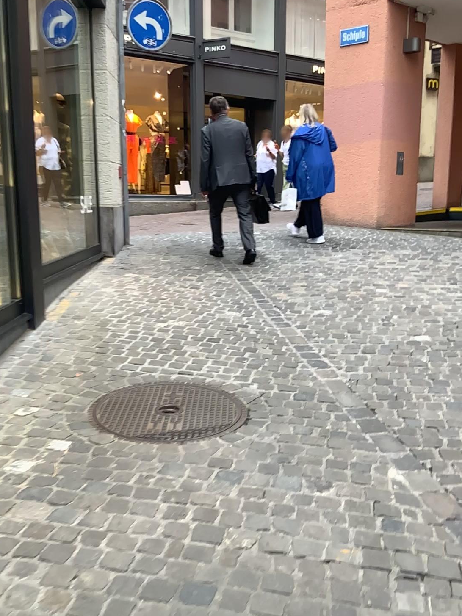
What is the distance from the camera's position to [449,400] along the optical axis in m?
3.44

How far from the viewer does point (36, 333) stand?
4.31 metres

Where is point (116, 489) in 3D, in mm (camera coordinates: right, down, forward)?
(-425, 671, 2506)

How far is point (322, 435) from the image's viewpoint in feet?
9.99

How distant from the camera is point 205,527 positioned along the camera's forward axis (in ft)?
7.46

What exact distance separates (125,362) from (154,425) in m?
0.90

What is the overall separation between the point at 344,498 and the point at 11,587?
1195mm

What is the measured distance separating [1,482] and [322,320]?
2814 millimetres

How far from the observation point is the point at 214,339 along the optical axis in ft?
14.3

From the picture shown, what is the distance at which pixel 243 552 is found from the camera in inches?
84.3

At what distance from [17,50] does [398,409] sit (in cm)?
308

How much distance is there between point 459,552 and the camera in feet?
7.17

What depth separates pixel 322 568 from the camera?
2077 mm

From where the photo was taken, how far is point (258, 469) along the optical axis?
106 inches

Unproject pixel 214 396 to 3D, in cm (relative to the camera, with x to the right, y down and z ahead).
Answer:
(-8, 45, 345)

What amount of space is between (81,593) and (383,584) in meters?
0.89

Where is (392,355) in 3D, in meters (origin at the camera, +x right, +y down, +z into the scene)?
(0.99, 0.29, 4.11)
